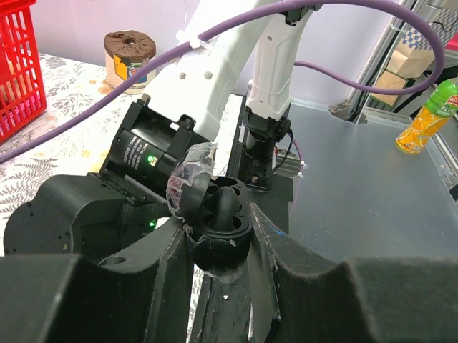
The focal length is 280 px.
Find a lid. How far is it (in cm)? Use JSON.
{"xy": [131, 44], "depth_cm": 64.9}
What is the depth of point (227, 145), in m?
0.634
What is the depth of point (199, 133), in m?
0.228
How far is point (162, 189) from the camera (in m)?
0.232
